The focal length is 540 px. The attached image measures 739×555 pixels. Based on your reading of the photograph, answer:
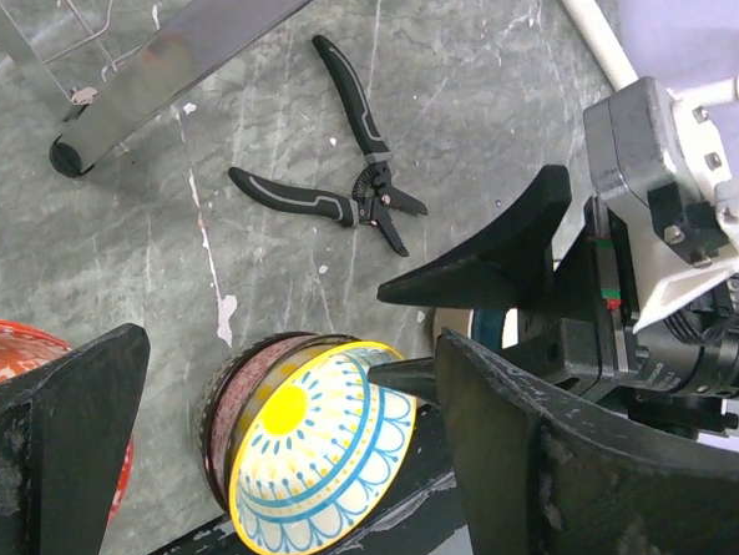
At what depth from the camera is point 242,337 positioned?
1.136 ft

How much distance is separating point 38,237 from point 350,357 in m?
0.180

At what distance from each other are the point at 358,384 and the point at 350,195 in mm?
152

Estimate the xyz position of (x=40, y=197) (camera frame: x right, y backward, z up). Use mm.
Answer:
(-175, -267, 42)

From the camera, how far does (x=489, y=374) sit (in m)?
0.109

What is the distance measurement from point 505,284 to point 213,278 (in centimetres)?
17.5

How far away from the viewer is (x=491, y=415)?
105 mm

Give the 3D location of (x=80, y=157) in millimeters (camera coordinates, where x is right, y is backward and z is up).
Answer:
(-152, -266, 63)

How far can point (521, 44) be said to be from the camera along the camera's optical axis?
0.555m

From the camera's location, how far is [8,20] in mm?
257

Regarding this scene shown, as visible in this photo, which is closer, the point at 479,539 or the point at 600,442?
the point at 600,442

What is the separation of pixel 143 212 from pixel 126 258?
2.9 cm

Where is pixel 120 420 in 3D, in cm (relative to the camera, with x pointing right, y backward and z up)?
(-6.0, -12.4, -3.5)

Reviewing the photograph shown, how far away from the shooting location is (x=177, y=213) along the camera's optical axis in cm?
31.7

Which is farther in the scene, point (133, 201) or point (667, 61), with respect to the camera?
point (667, 61)

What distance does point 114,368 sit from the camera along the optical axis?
120 mm

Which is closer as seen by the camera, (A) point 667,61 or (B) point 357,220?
(B) point 357,220

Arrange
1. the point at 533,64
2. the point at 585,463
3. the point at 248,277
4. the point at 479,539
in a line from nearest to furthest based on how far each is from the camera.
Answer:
the point at 585,463 → the point at 479,539 → the point at 248,277 → the point at 533,64

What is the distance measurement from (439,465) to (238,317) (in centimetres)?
22.9

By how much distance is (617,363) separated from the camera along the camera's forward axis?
0.661 ft

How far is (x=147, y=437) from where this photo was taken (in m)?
0.305

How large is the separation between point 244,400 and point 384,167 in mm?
232

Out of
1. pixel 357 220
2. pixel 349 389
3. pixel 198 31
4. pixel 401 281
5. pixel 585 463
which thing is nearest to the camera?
pixel 585 463
